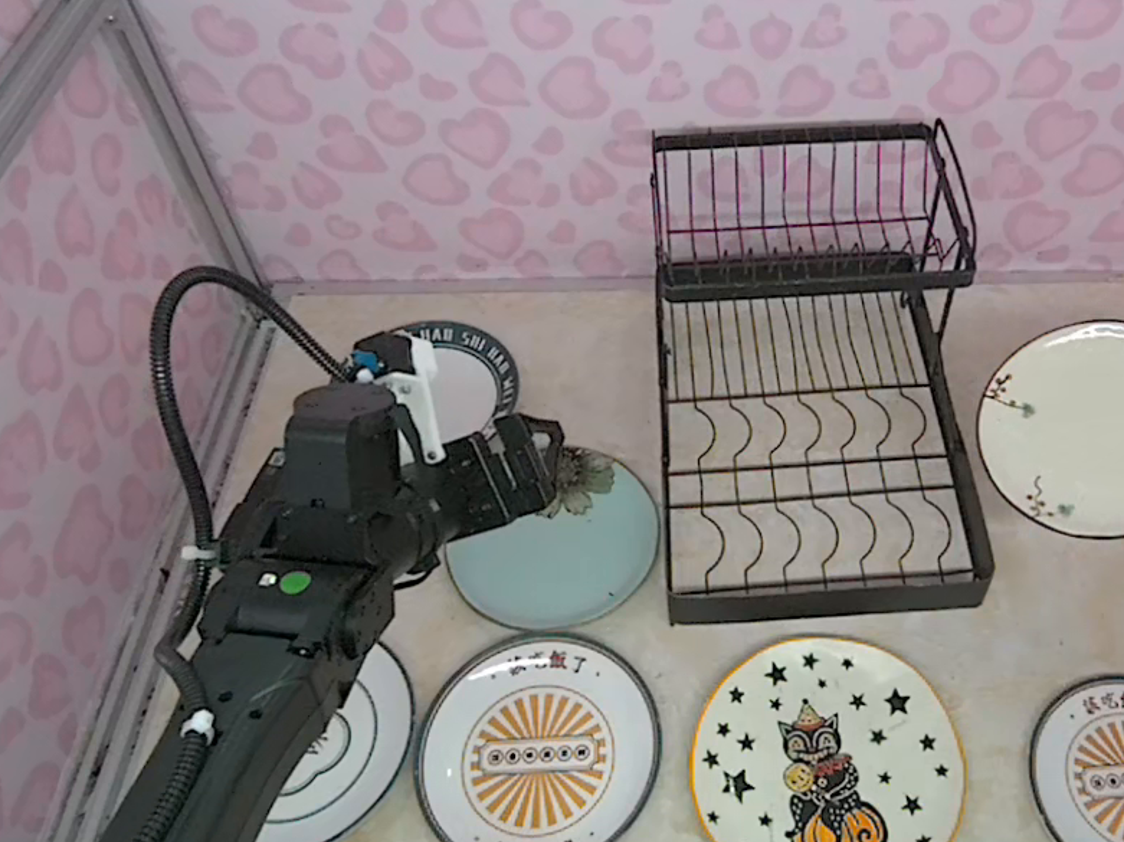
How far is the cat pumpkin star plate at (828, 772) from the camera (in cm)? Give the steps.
True span ≈ 22.1 cm
Edge pixels: (691, 749), (966, 795)
Span in pixels = √((966 − 691)² + (795 − 749)²) = 279 px
Focal length ≈ 1080 px
Distance = focal length × true span ÷ span in pixels = 1080 × 22.1 ÷ 279 = 85.5 cm
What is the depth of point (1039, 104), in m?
1.09
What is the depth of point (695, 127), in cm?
111.2
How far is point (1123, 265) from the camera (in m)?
1.26
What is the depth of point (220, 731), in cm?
49.3
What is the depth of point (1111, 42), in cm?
103.7
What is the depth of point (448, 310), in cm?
122.3
